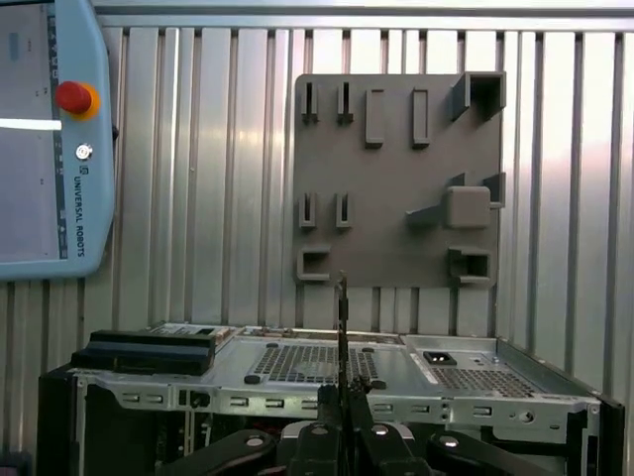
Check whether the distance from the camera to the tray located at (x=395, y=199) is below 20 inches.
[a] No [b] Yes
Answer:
[b]
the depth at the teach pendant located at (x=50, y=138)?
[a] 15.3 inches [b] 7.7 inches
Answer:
[a]
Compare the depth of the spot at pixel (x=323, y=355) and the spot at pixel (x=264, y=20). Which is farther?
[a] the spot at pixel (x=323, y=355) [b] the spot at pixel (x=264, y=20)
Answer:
[b]
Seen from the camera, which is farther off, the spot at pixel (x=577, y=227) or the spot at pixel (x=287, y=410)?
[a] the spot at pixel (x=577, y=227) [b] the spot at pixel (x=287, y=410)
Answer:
[a]
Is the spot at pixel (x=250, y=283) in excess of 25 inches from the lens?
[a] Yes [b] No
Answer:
[b]
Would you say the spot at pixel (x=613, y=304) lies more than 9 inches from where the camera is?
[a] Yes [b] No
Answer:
[a]
